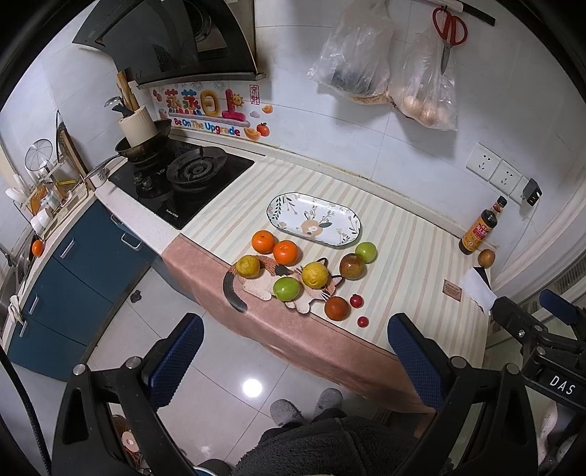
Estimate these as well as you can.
Tell me the distance between the camera and the spot at pixel (368,280). Reply in plain English.
It's roughly 0.56 meters from the lens.

Tell me the distance between the camera and the spot at pixel (155,320). Reply in plain English.
It's roughly 1.21 meters from the lens.

Tell me the distance between the camera and the spot at pixel (231,372). Reply in plain English.
It's roughly 1.08 meters from the lens.

Tell me the distance between the camera and the spot at pixel (318,214). Reply in plain English.
It's roughly 0.67 meters from the lens.

Tell me the distance between the camera and the spot at pixel (270,323). Reply in plain English.
It's roughly 0.49 meters from the lens.

Tell me the distance between the camera and the spot at pixel (244,376). Reply in plain English.
It's roughly 1.07 meters from the lens.

Depth estimate for the spot at pixel (220,246), please. Reply in plain English.
0.61 meters.

